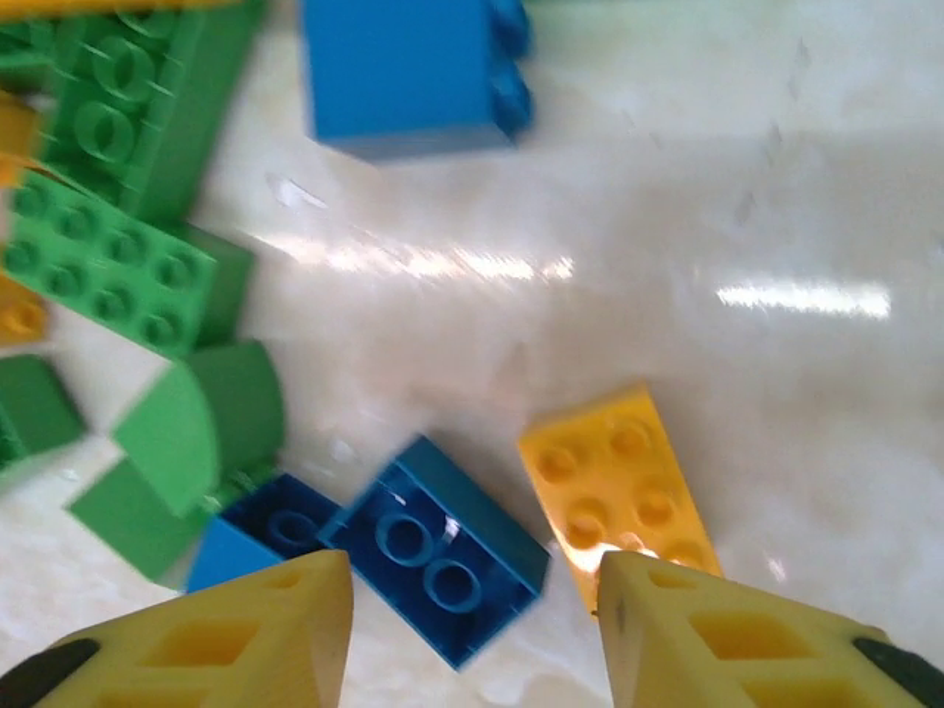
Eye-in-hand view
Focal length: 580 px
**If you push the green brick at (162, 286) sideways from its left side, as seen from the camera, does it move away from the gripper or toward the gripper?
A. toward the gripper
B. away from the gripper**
A

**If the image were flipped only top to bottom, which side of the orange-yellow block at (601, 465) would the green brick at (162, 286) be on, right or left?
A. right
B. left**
B

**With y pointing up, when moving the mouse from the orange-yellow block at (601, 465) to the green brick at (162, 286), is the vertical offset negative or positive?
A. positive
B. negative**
A

